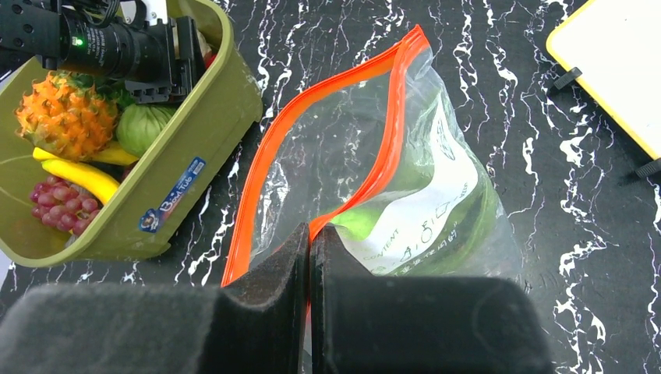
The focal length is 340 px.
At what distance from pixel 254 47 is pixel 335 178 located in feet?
0.977

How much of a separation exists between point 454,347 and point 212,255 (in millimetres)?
518

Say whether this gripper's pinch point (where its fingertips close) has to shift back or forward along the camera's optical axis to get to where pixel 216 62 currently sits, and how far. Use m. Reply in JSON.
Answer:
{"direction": "forward", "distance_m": 0.241}

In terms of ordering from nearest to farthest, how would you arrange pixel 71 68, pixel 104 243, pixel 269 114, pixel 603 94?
pixel 71 68, pixel 104 243, pixel 603 94, pixel 269 114

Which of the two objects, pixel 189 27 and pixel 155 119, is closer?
pixel 189 27

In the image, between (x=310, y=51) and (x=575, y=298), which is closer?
(x=575, y=298)

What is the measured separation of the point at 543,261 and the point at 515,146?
0.506ft

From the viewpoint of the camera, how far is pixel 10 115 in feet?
1.553

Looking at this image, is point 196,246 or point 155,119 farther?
point 196,246

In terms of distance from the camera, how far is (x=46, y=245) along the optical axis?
41.5cm

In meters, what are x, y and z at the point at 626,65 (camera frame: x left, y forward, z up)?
(-0.361, 0.408, 0.152)

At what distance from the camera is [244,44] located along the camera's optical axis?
2.006ft

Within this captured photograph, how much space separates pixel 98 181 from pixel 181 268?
0.547ft

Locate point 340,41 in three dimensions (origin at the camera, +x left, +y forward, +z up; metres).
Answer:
(-0.016, 0.570, 0.252)

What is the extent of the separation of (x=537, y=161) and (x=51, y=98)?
2.031 ft

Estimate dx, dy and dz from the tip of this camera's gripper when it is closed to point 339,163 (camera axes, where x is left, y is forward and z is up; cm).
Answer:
(-2.1, 35.4, 5.8)

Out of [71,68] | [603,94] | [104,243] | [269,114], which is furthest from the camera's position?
[269,114]

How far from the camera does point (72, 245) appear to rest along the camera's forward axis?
0.356 metres

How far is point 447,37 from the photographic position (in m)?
0.529

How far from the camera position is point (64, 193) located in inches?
17.15

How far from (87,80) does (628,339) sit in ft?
2.323

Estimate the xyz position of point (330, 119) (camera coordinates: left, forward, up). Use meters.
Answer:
(0.001, 0.528, 0.111)

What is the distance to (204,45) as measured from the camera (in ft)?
1.673

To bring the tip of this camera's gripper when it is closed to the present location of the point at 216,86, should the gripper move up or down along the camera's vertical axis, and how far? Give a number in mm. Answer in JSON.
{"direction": "up", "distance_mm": 142}

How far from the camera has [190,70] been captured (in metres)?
0.407

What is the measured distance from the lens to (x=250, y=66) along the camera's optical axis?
594 millimetres

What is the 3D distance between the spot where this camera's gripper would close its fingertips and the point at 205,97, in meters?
0.316
